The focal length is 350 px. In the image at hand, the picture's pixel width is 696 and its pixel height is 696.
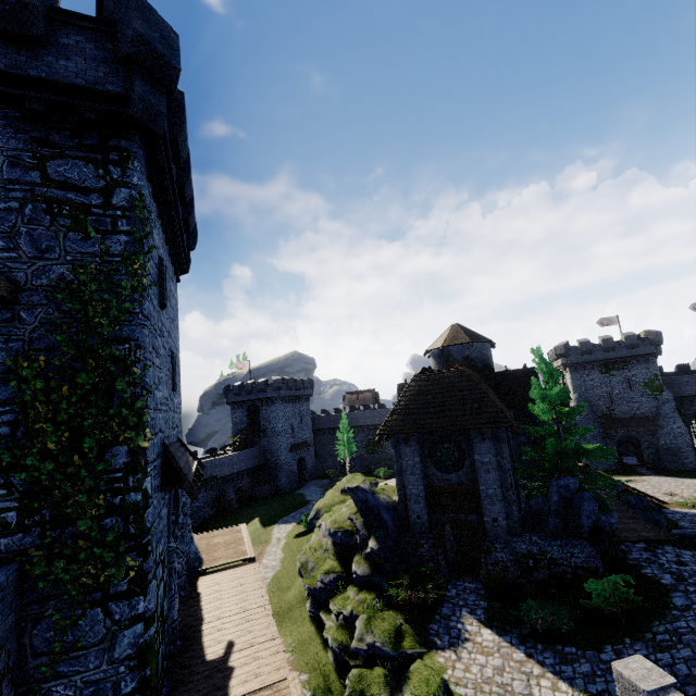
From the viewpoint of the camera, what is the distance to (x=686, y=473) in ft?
132

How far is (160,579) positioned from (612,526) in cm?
1786

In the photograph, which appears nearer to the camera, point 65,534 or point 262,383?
point 65,534

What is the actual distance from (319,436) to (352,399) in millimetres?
9860

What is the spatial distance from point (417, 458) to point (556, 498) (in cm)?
668

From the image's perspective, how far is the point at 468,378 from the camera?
19.5 m

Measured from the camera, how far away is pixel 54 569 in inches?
266

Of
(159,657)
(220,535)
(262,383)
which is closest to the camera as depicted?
(159,657)

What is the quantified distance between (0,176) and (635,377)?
2343 inches

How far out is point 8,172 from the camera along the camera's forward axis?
7859 millimetres

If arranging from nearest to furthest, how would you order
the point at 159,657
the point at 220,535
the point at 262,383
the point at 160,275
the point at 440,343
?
1. the point at 159,657
2. the point at 160,275
3. the point at 220,535
4. the point at 440,343
5. the point at 262,383

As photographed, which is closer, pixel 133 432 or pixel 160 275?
pixel 133 432

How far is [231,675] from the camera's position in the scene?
8.69 metres

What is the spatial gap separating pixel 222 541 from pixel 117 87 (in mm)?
18628

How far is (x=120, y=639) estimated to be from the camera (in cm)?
707

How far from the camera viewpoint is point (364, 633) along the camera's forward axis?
1451cm

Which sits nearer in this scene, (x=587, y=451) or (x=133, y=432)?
(x=133, y=432)

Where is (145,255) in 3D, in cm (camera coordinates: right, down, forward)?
(-502, -230, 861)

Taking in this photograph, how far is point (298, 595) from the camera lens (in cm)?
2153

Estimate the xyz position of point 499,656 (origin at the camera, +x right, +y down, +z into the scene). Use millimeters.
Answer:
(5616, 11413, 12883)

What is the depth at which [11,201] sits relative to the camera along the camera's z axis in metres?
7.78

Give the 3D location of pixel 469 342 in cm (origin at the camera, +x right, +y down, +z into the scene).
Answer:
(1043, -51, 2992)

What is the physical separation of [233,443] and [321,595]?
37.7 meters
